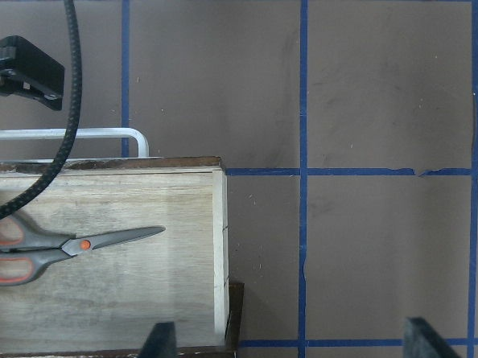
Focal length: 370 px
forward reach from the jaw tips to the handle located at (20, 267):
214mm
side shift to align with the handle located at (20, 267):
left 257mm
